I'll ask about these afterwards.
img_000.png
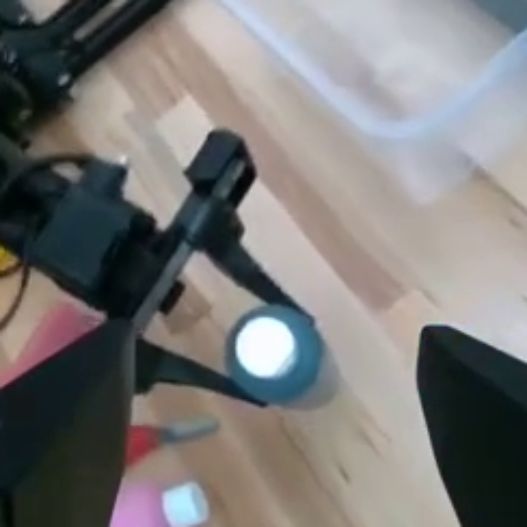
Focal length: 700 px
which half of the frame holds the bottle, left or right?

left

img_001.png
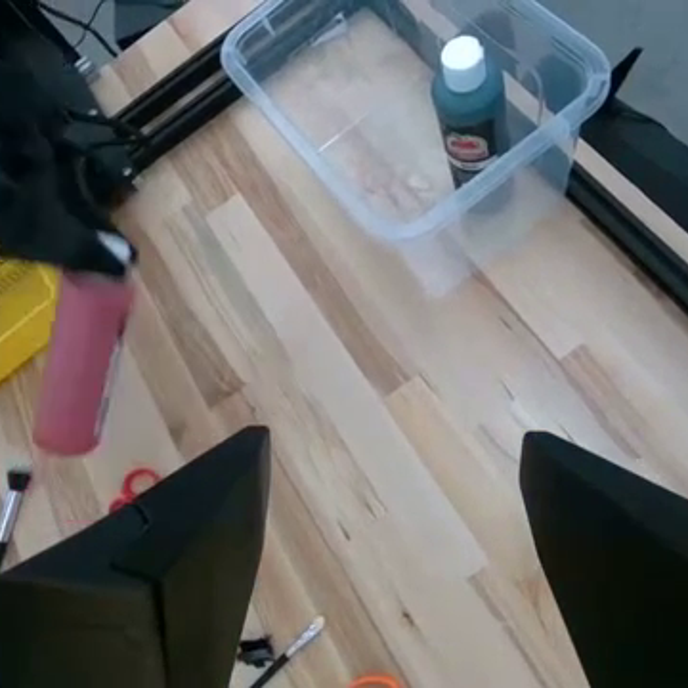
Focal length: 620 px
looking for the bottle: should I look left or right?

left

